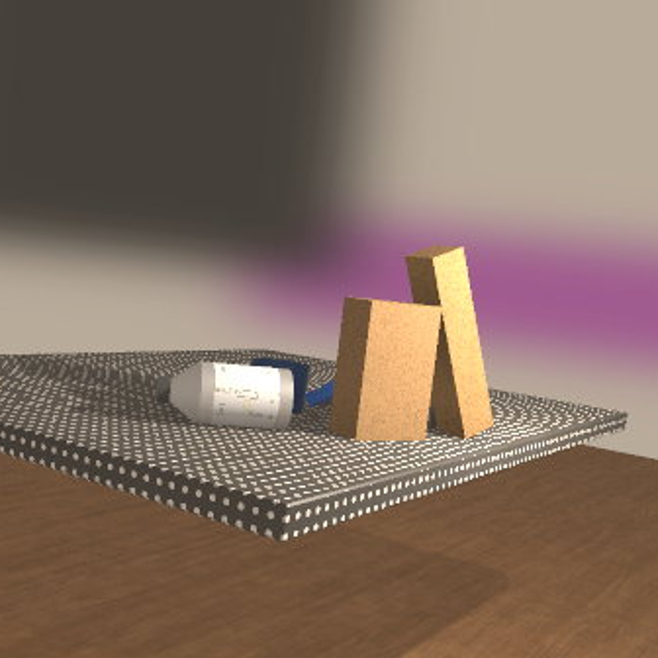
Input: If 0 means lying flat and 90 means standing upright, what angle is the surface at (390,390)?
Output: 90 degrees
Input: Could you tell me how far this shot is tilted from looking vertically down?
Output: 86 degrees
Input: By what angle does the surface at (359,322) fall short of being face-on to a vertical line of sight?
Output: 89 degrees
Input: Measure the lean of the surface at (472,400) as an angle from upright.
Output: 0 degrees
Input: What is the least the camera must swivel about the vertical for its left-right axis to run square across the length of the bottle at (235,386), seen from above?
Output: 75 degrees
